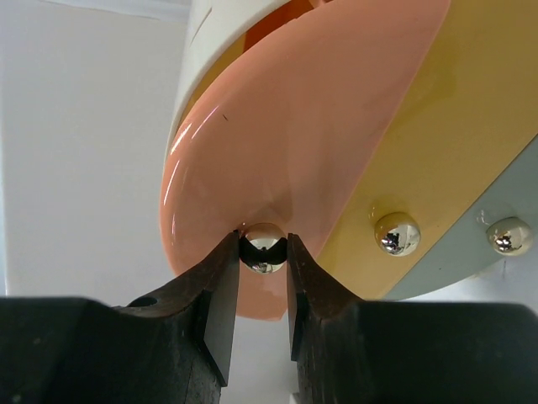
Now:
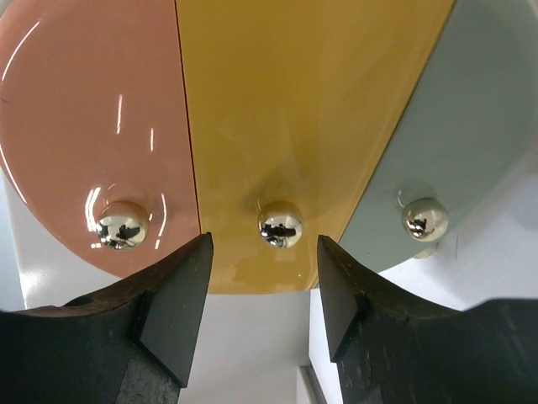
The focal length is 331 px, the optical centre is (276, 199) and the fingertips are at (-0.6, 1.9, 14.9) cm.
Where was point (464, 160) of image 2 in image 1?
out of view
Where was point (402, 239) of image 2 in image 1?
[475, 256]
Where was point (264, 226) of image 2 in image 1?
[386, 235]
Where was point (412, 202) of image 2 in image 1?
[498, 221]
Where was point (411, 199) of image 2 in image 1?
[497, 219]
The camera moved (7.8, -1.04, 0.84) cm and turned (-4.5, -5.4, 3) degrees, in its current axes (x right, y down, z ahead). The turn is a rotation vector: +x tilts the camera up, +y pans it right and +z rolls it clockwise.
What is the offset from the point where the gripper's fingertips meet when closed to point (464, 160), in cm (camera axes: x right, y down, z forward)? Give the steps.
Same point in image 1: out of view, so can't triangulate
Depth by eye ≈ 14.8 cm
Right of the camera = (x − centre x) × depth / focal length = (464 − 276) × 14.8 / 331 = 8.4 cm
Down from the camera = (y − centre y) × depth / focal length = (160 − 199) × 14.8 / 331 = -1.7 cm
Offset = (right, down, depth) − fingertips = (8.4, -1.7, 14.8) − (-0.6, 1.9, 14.9) = (9.0, -3.6, -0.1) cm
Between the fingers? no
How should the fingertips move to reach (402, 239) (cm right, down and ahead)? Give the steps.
Same point in image 1: (475, 256)
Lens distortion: small
Corrected for the turn = (475, 256) rotated by (4.5, 5.4, -3) degrees = (520, 220)
Shift in x = 520 − 402 = 118 px
Pixels from centre = 520 − 276 = 244 px
Depth = (focal length × move right − pixels from centre × move ahead) / shift = (331 × 7.8 − 244 × 0.84) / 118 = (2581.8 − 204.96) / 118 = 2376.84 / 118 = 20.1 cm
Right of the camera = (x − centre x) × depth / focal length = (402 − 276) × 20.1 / 331 = 7.7 cm
Down from the camera = (y − centre y) × depth / focal length = (239 − 199) × 20.1 / 331 = 2.4 cm
Offset = (right, down, depth) − fingertips = (7.7, 2.4, 20.1) − (-0.6, 1.9, 14.9) = (8.3, 0.5, 5.2) cm
Between the fingers? no
